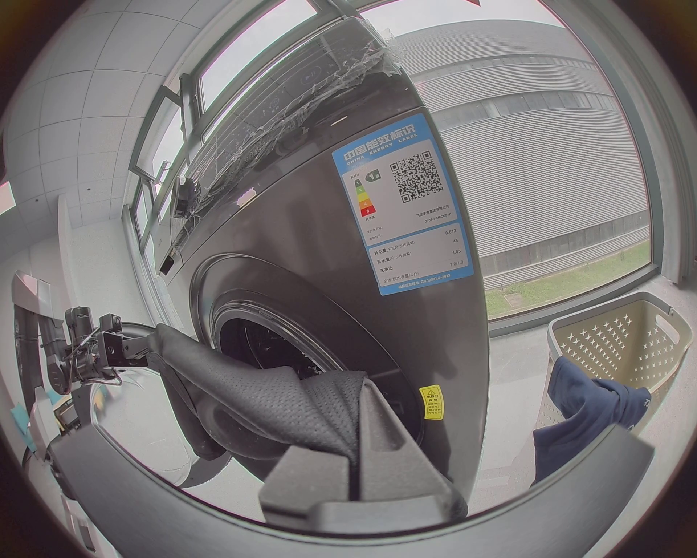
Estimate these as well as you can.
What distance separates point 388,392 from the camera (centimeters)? About 17.6 cm.
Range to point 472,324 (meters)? It's about 0.117 m away.
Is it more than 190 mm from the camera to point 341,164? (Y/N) N
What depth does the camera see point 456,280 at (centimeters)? Looks like 11.3 cm.
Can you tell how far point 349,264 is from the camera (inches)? It's 5.5 in away.
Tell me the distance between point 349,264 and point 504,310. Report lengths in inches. 39.8 in or so.
